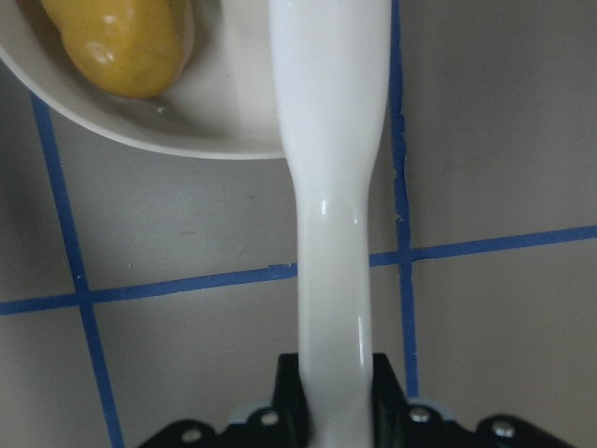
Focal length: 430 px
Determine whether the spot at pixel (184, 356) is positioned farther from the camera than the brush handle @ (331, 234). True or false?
True.
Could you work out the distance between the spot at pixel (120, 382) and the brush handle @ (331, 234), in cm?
28.0 centimeters.
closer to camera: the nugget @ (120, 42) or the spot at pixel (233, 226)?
The nugget @ (120, 42).
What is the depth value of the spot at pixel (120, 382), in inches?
13.1 inches.
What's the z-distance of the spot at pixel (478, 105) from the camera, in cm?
30.4 centimeters.
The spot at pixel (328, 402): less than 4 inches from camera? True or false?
False.
